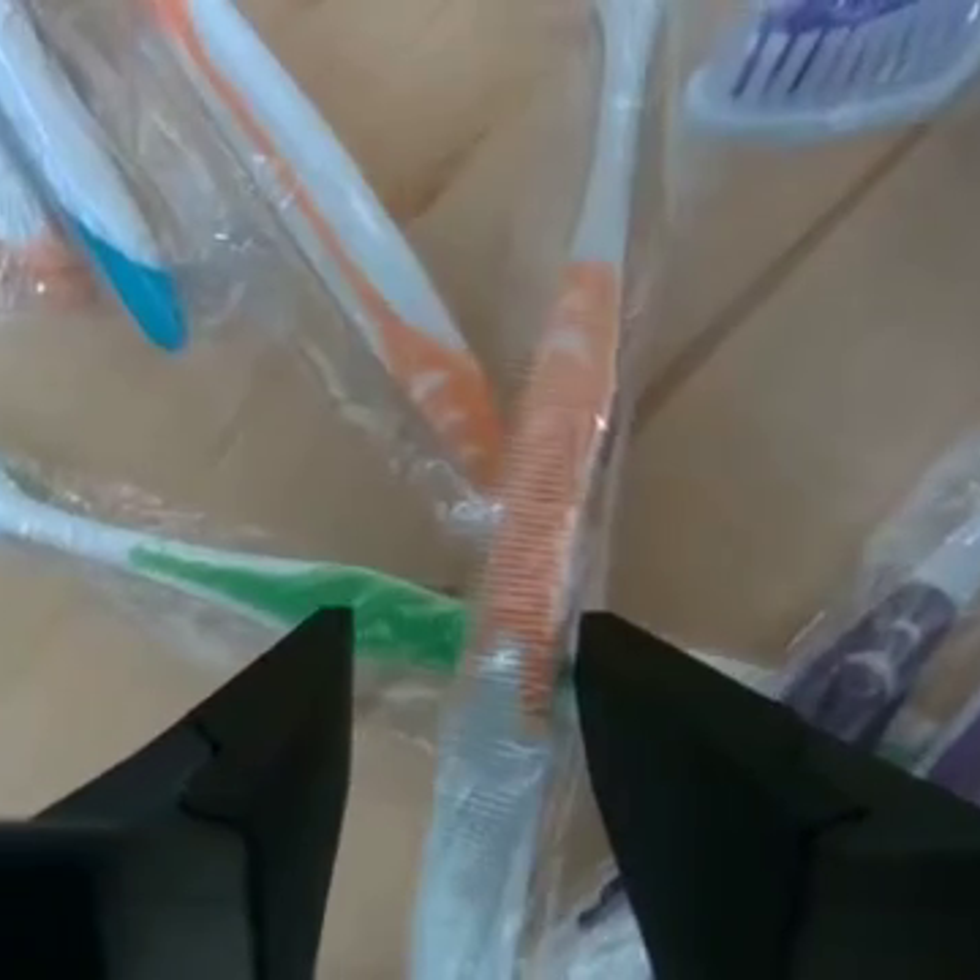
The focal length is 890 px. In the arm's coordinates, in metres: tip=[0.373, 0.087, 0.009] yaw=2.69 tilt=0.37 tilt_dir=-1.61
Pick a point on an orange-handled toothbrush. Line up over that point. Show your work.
Orange-handled toothbrush: at (526, 518)
Going straight down, the gripper lands at: (470, 639)
Error right in the image ≈ 0.007 m
Error up in the image ≈ 0.016 m
Image right, in the arm's axes = (cos(yaw), sin(yaw)) = (cos(2.69), sin(2.69)) = (-0.900, 0.436)
Image up, in the arm's axes = (-sin(yaw), cos(yaw)) = (-0.436, -0.900)
Move = error right · image right + error up · image up = 0.007 · (-0.900, 0.436) + 0.016 · (-0.436, -0.900) = (-0.013, -0.011) m
New position = tip + move = (0.373, 0.087) + (-0.013, -0.011) = (0.360, 0.076) m
Length of the move = √((-0.013)² + (-0.011)²) = 0.017 m
Lined up to begin with (within 0.02 m)? 0.017 < 0.02, so yes
